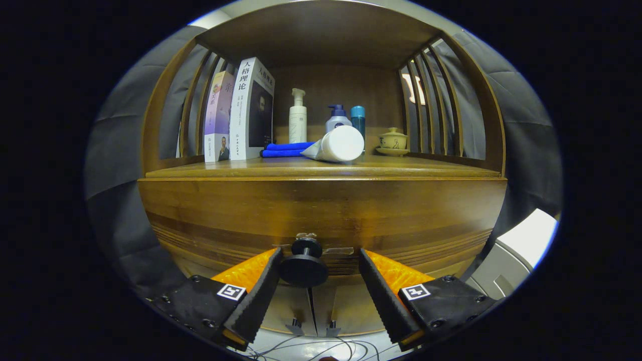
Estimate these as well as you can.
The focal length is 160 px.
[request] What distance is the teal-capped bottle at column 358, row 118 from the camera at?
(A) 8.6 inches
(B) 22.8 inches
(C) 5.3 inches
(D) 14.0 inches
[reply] (D)
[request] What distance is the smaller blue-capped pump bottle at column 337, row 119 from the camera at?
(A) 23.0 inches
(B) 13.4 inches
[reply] (B)
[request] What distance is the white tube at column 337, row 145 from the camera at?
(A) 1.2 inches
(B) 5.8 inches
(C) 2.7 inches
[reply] (B)
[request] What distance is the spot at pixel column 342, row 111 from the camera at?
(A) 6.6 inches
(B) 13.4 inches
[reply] (B)
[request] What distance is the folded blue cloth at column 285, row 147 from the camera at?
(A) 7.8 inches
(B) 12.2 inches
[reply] (B)
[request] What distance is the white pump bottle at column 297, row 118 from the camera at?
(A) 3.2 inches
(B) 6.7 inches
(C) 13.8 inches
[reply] (C)
